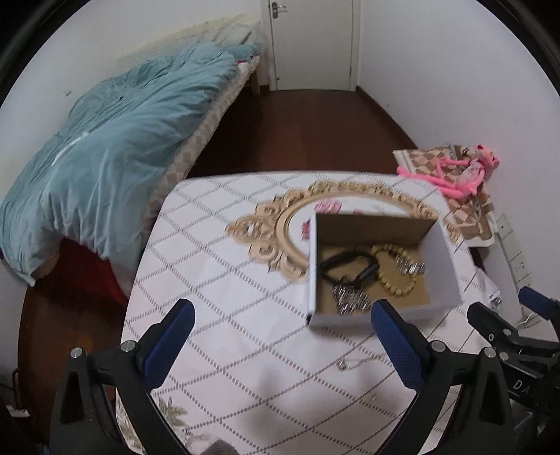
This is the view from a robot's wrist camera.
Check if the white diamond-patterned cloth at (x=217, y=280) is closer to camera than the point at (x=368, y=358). Nope
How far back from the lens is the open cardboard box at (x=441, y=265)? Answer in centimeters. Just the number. 22.0
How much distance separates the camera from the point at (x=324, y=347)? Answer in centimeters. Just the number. 22.5
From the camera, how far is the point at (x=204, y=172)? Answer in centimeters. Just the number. 112.3
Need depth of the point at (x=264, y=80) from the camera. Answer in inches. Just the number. 70.6
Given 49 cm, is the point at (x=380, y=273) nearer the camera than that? Yep
